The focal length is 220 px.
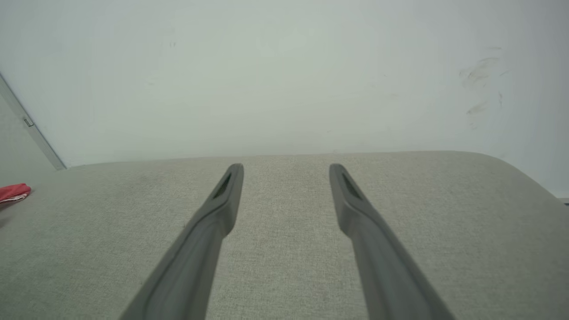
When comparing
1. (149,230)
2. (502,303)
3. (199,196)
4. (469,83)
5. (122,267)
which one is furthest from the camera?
(469,83)

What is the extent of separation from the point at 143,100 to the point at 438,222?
0.763 m

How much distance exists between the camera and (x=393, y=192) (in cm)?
32.8

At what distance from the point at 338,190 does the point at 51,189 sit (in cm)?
66.3

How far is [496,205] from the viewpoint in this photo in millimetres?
289

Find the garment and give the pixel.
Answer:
(13, 191)

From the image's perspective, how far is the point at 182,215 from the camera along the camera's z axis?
1.082 ft

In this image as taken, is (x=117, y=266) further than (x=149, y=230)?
No

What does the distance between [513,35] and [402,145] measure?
1.086 ft

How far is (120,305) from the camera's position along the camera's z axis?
0.223 metres

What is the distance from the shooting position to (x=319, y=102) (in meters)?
0.574

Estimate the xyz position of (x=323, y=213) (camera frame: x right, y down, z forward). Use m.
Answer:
(0.056, 0.077, 0.301)

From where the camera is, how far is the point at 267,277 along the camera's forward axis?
23.1 cm

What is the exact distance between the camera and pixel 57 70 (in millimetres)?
630

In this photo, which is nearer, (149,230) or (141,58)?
(149,230)

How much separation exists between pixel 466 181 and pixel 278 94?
0.442 metres

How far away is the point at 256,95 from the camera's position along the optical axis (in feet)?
1.927

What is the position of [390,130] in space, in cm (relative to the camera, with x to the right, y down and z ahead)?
(29.0, -7.5, 58.6)
